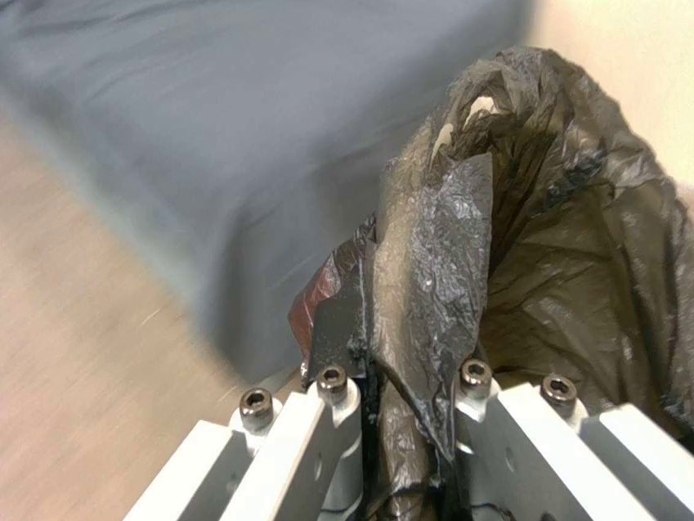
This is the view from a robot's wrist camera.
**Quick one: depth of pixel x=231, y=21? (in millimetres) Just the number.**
518

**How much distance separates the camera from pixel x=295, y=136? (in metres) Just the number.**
0.391

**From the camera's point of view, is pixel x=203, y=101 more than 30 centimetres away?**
yes

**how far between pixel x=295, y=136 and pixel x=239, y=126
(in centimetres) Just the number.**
5.6

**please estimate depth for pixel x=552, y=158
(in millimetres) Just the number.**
167

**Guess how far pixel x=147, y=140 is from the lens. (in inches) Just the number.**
14.2

